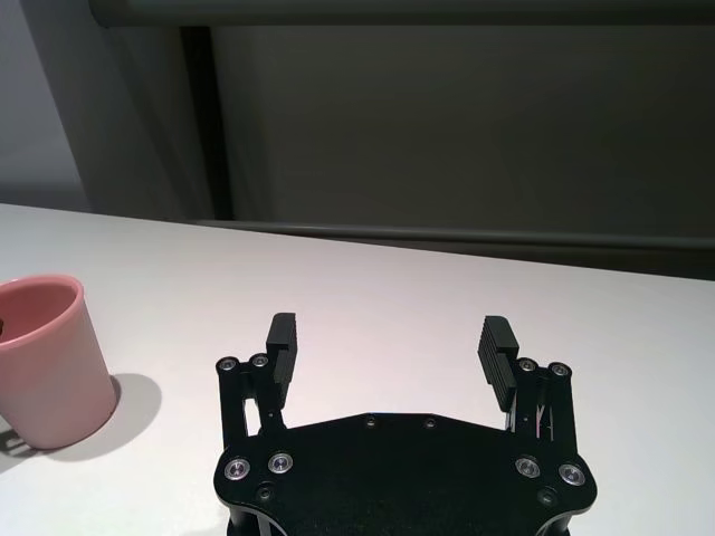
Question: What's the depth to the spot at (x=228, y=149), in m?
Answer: Roughly 0.944 metres.

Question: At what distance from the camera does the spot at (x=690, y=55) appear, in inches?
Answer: Maybe 29.3 inches.

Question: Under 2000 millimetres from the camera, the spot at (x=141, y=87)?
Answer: Yes.

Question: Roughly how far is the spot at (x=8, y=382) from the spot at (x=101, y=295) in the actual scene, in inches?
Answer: Approximately 7.4 inches.

